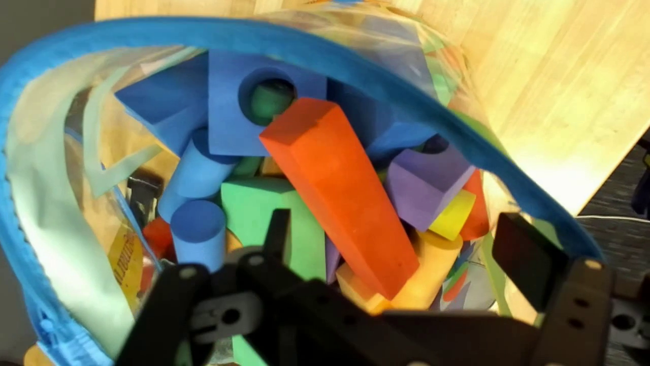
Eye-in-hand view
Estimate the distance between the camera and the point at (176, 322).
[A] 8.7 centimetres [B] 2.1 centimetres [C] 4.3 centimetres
A
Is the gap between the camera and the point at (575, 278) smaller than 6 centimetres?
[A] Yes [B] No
B
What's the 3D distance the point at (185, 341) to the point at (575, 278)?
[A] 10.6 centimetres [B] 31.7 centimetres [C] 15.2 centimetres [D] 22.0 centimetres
A
